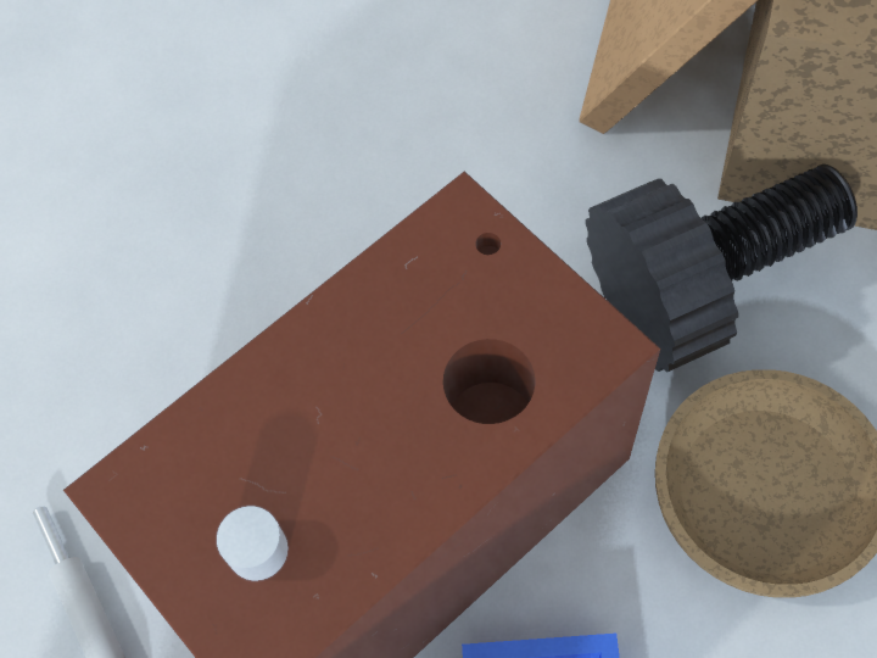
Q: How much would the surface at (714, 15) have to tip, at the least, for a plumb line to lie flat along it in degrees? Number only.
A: 0
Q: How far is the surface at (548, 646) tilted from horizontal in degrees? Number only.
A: 0
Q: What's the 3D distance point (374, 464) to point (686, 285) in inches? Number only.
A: 4
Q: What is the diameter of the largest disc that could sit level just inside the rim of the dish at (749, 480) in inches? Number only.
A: 2
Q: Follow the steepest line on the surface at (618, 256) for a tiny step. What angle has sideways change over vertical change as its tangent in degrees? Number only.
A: 0
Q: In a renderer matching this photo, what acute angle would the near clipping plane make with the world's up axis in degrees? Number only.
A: 64
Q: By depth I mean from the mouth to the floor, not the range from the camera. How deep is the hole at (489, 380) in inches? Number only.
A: 1
